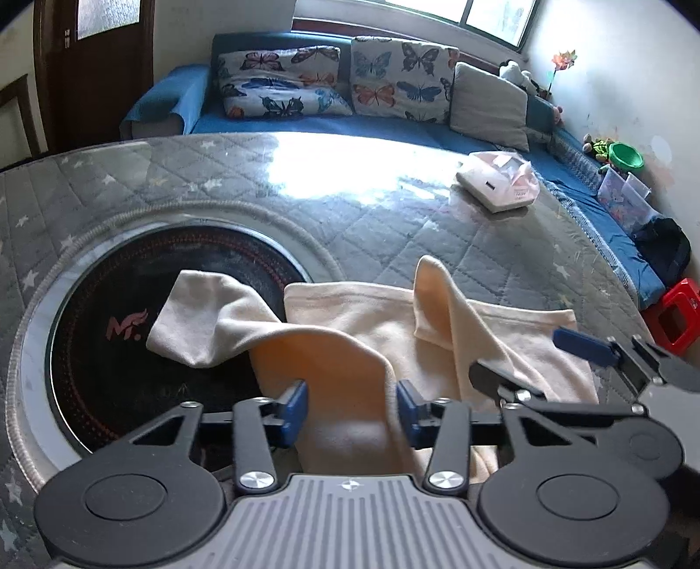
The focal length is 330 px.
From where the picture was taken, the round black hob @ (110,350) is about 19cm away.
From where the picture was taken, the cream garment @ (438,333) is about 24cm away.
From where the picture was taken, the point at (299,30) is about 131cm away.
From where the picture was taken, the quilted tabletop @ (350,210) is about 34cm away.
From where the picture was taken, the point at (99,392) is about 17cm away.
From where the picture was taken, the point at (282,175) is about 36cm away.
